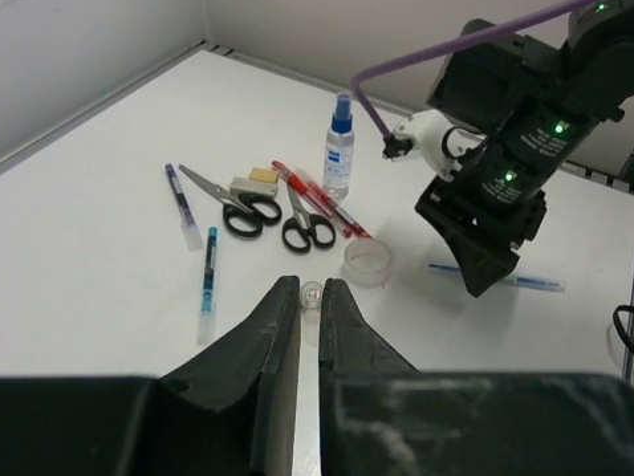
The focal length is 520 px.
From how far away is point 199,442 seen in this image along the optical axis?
0.049m

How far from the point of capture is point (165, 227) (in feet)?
1.859

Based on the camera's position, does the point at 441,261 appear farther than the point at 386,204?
No

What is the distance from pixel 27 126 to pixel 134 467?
0.774 meters

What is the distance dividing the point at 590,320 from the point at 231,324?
35.5cm

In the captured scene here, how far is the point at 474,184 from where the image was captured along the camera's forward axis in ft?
1.375

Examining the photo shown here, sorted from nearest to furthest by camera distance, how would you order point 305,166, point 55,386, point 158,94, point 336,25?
1. point 55,386
2. point 305,166
3. point 158,94
4. point 336,25

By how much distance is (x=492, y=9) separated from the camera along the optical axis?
688 millimetres

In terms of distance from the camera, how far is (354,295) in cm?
51.7

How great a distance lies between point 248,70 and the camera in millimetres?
815

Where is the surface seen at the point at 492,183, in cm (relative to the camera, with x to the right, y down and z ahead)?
(14.0, -4.3, 40.9)

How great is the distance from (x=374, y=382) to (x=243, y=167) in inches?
24.62

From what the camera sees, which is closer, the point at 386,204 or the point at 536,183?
the point at 536,183

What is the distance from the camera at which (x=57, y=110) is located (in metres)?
0.727

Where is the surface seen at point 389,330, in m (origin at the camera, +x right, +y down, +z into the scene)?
(0.069, 0.088, 0.490)

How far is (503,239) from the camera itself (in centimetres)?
43.8

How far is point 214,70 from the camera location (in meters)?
0.808

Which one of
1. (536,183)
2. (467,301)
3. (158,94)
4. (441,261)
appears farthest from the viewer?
(158,94)

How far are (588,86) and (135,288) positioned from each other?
1.378 feet

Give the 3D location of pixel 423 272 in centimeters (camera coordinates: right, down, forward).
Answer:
(11.2, 3.6, 54.1)

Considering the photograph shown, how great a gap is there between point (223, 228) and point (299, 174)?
0.419 feet

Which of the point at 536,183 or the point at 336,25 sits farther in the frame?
the point at 336,25

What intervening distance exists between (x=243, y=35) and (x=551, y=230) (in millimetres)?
613
